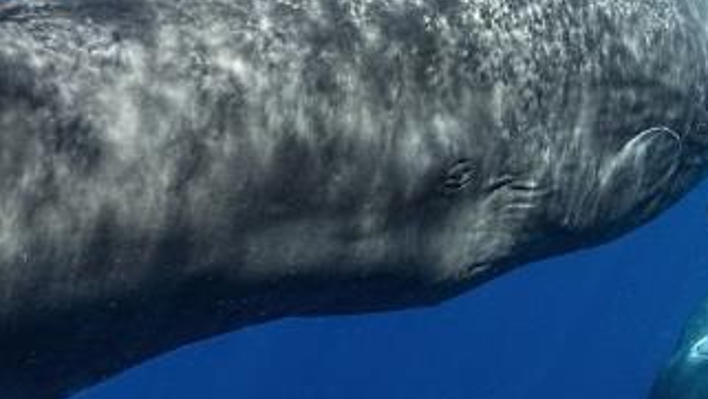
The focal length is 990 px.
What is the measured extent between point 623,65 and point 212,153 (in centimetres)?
285

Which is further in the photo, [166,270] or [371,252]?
[371,252]

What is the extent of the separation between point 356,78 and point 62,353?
58.6 inches

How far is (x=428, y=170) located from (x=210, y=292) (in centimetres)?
111

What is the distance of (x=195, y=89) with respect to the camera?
3421 millimetres

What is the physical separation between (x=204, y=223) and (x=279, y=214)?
0.34 metres

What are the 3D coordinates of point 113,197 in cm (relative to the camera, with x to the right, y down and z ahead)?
(-74, -1, 312)

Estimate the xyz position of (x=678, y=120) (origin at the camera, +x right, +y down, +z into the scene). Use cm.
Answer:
(195, -48, 588)

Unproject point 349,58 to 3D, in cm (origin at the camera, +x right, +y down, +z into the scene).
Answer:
(-2, -56, 392)

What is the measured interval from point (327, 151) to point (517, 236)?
4.67 ft

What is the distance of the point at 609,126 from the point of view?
17.2 ft

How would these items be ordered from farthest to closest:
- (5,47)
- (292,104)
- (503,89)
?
(503,89)
(292,104)
(5,47)

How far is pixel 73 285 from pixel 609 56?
3324 mm

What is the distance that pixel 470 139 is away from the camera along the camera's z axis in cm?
435

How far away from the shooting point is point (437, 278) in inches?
175

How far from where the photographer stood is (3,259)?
2895 mm

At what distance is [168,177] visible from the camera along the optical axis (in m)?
3.25

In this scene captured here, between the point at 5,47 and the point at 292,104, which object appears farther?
the point at 292,104

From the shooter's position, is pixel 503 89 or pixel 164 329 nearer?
pixel 164 329

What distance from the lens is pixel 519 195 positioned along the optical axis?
4726mm

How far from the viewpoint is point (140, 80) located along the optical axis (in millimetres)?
3315

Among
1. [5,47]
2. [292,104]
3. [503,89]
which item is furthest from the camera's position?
[503,89]

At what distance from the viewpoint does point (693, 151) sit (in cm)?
622
